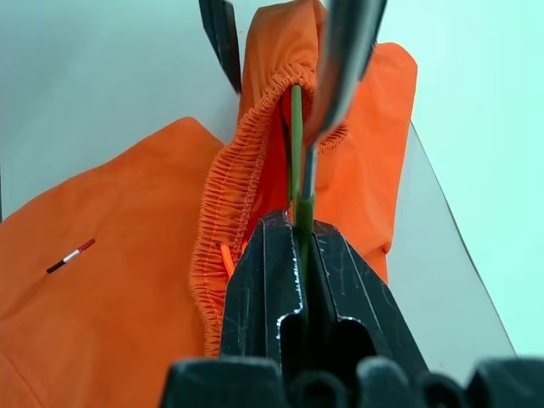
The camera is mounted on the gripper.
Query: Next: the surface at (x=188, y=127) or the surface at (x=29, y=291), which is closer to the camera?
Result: the surface at (x=29, y=291)
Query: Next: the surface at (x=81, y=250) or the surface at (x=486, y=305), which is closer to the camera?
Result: the surface at (x=81, y=250)
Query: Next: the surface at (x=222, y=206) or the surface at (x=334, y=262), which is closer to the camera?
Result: the surface at (x=334, y=262)
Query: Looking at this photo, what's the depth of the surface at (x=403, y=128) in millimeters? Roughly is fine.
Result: roughly 283 mm
